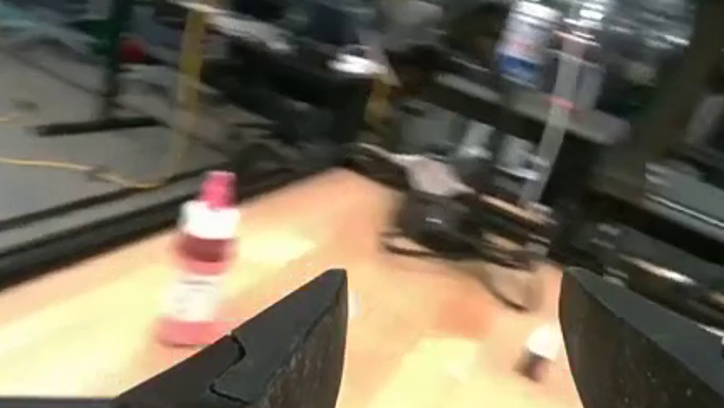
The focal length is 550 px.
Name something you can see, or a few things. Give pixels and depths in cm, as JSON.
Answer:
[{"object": "pink-capped bottle", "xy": [195, 261], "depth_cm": 34.8}]

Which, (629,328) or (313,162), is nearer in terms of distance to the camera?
(629,328)

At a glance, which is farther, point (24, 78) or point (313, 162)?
point (24, 78)

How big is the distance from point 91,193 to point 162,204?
1905 mm

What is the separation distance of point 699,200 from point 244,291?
36.93 inches

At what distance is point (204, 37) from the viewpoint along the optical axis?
7.444 ft

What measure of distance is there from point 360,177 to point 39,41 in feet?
12.738

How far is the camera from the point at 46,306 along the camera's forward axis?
1.183 feet

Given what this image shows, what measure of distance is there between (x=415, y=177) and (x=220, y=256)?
47.2 centimetres

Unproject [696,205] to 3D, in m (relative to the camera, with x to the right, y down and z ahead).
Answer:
(0.639, 0.004, 0.999)

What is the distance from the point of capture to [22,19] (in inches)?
154.14

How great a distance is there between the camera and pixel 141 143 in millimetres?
2815

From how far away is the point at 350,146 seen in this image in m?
0.847

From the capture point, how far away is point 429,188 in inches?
30.34

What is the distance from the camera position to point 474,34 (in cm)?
62.5

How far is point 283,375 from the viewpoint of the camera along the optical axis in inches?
2.51

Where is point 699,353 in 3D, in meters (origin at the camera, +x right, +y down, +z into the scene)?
(0.043, 0.019, 0.067)

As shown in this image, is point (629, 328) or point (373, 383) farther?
point (373, 383)
